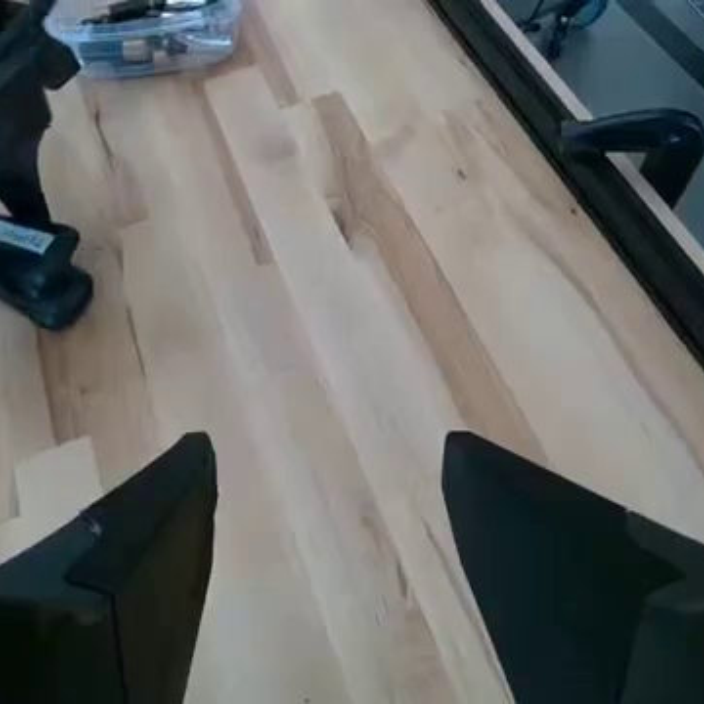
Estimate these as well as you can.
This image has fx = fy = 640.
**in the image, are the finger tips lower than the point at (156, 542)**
no

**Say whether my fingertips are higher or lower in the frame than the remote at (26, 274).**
lower

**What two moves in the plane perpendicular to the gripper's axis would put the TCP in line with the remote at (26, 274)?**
0.151 metres left, then 0.029 metres down

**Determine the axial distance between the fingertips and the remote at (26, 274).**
0.256 metres

